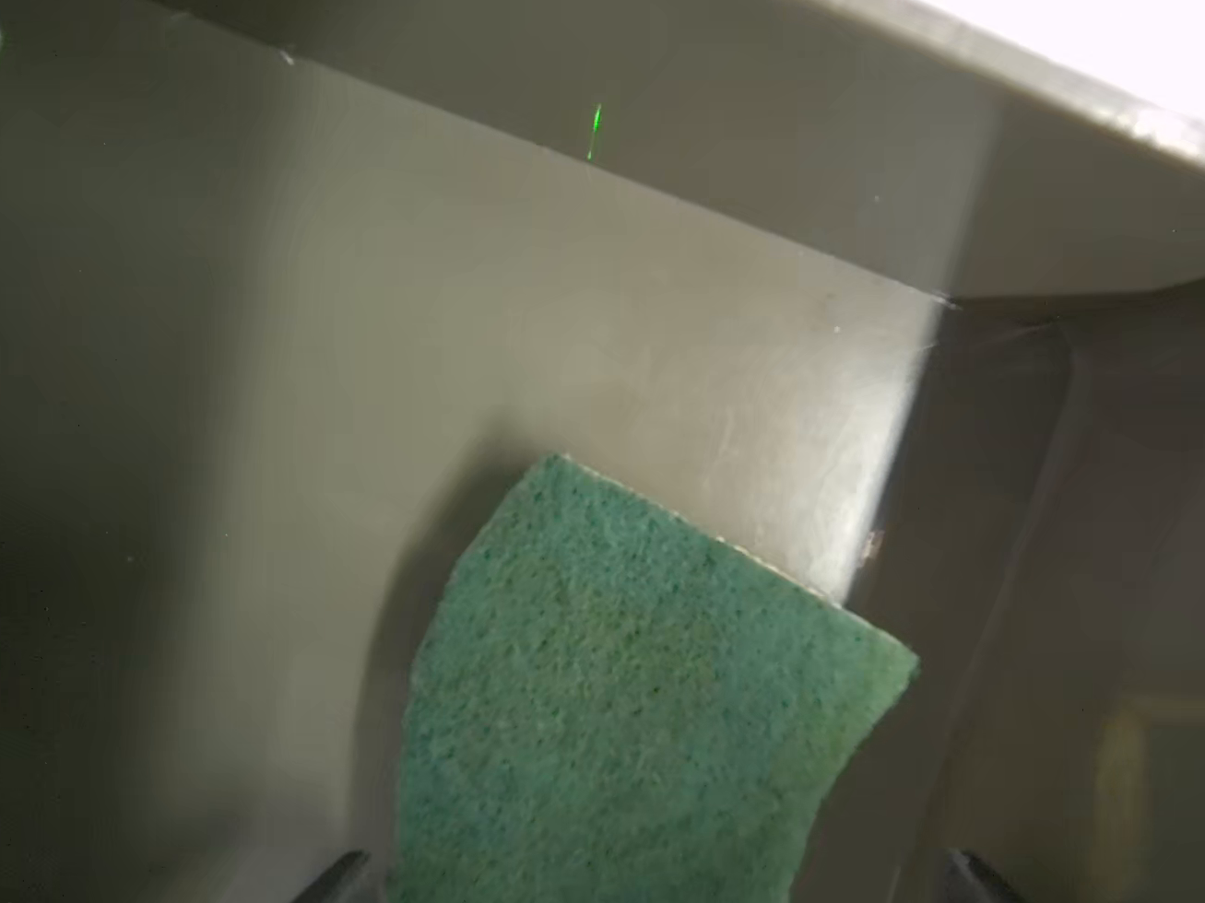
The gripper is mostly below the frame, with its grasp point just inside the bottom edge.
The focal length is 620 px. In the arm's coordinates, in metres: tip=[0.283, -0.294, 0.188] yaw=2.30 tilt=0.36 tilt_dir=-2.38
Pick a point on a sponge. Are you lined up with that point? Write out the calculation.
Sponge: pixel (645, 699)
Spot straight below the gripper: (665, 869)
Offset right in the picture ≈ -0.003 m
Offset up in the picture ≈ 0.027 m
Picture right, in the arm's axes = (cos(yaw), sin(yaw)) = (cos(2.30), sin(2.30)) = (-0.666, 0.746)
Picture up, in the arm's axes = (-sin(yaw), cos(yaw)) = (-0.746, -0.666)
Move = offset right · picture right + offset up · picture up = -0.003 · (-0.666, 0.746) + 0.027 · (-0.746, -0.666) = (-0.018, -0.020) m
Goal = tip + move = (0.283, -0.294) + (-0.018, -0.020) = (0.265, -0.314) m
Length of the move = √((-0.018)² + (-0.020)²) = 0.027 m
Lined up (within 0.02 m)? 0.027 ≥ 0.02, so no
